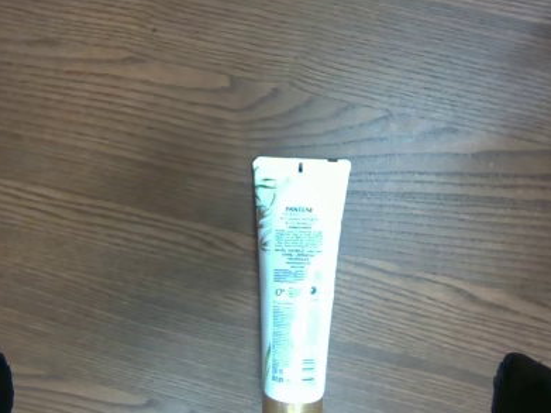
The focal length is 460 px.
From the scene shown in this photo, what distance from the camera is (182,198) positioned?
0.38m

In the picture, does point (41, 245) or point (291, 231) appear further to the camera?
point (41, 245)

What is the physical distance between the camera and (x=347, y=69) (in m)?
0.37

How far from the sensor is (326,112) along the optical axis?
14.81 inches

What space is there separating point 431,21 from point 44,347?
0.43 metres

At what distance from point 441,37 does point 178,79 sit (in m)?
0.21

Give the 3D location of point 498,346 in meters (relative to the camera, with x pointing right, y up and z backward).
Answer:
(0.185, -0.117, -0.390)

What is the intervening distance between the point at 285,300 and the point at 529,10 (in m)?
0.29

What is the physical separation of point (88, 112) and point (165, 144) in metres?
0.07

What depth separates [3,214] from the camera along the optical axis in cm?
38.4

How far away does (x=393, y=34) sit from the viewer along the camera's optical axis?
37.2 cm

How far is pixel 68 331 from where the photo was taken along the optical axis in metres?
0.39

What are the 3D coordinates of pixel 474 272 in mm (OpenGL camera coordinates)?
(163, -55, -385)

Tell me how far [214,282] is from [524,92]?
0.29 metres

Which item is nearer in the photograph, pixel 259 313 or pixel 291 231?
pixel 291 231

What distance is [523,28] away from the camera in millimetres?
371

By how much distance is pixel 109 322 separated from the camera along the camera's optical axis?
39.1 centimetres

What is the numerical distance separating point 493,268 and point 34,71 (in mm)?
416

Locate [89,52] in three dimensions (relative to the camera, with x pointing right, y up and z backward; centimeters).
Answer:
(-15.5, 12.8, -37.4)

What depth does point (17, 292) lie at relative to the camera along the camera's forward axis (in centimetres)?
39.0
